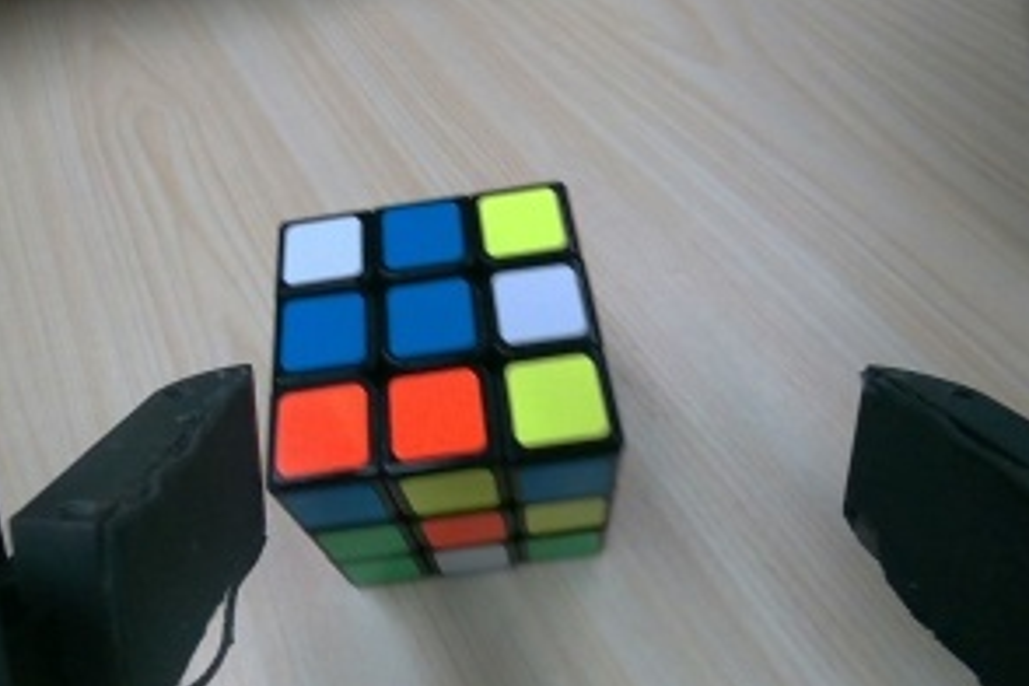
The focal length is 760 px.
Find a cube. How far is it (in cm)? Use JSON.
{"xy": [442, 383], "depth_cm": 12.6}
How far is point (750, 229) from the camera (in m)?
0.207
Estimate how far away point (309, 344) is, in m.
0.134
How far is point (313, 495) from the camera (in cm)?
12.2
